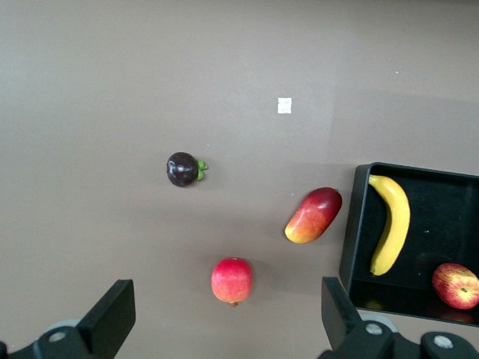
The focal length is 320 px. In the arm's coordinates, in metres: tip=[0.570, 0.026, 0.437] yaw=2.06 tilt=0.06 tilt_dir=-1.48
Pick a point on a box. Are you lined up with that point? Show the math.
Box: pixel (356, 220)
Spot straight below the gripper: (257, 183)
Offset right in the picture ≈ 0.167 m
Offset up in the picture ≈ -0.059 m
Picture right, in the arm's axes = (cos(yaw), sin(yaw)) = (cos(2.06), sin(2.06)) = (-0.470, 0.883)
Picture up, in the arm's axes = (-sin(yaw), cos(yaw)) = (-0.883, -0.470)
Move = offset right × picture right + offset up × picture up = 0.167 × (-0.470, 0.883) + (-0.059) × (-0.883, -0.470) = (-0.026, 0.175) m
Goal = tip + move = (0.570, 0.026) + (-0.026, 0.175) = (0.544, 0.201) m
Length of the move = √((-0.026)² + 0.175²) = 0.177 m
Lined up (within 0.02 m)? 0.177 ≥ 0.02, so no
